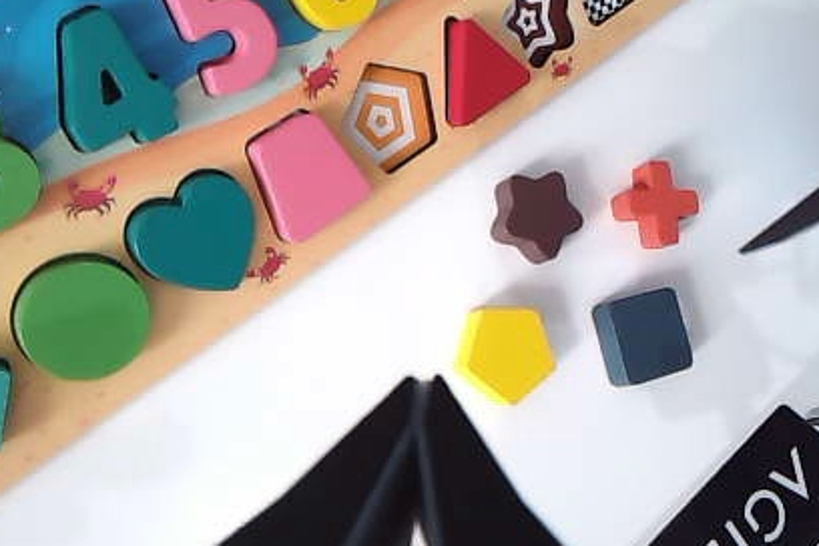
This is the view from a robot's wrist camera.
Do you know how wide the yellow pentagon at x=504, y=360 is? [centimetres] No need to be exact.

3

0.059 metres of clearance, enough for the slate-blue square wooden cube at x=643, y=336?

yes

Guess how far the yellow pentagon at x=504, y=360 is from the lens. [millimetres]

317

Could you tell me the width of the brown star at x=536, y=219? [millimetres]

33

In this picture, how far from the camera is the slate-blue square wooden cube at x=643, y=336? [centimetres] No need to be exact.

34

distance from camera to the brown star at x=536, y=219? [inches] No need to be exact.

13

